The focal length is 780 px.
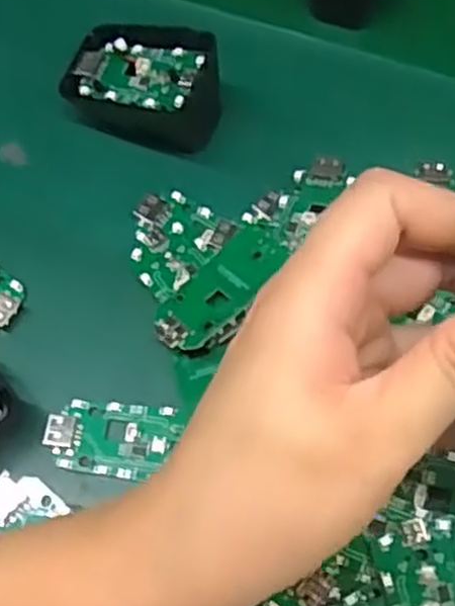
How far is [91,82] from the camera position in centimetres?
36.5

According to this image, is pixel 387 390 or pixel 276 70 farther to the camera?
pixel 276 70

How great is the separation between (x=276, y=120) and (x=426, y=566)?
21.7 centimetres

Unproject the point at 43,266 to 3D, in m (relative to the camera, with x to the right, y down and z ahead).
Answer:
(-0.083, -0.016, 0.358)

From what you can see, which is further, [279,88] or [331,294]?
[279,88]

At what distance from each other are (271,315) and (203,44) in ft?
0.65

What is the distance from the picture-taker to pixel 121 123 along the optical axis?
0.38 meters

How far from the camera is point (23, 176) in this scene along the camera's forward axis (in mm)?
372

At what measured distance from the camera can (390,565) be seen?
27.0cm

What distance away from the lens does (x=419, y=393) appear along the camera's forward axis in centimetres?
17.5

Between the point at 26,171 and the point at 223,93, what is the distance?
9.9 cm

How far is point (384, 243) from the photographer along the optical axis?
0.631 feet

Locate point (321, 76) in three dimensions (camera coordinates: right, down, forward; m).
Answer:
(0.044, -0.105, 0.373)

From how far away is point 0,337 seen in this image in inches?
13.40

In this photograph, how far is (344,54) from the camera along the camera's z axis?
0.37 meters

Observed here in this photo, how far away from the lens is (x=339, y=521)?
0.17 meters

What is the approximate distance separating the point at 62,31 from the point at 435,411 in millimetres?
289

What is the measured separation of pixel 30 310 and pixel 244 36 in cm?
15.9

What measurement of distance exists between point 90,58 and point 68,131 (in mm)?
34

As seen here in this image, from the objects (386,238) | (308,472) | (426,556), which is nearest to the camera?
(308,472)

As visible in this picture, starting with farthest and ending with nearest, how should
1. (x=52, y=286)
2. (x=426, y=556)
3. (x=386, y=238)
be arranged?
1. (x=52, y=286)
2. (x=426, y=556)
3. (x=386, y=238)

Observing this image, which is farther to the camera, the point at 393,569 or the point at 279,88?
the point at 279,88

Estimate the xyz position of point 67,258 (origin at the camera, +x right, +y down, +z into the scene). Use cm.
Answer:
(-7.3, -2.0, 36.2)
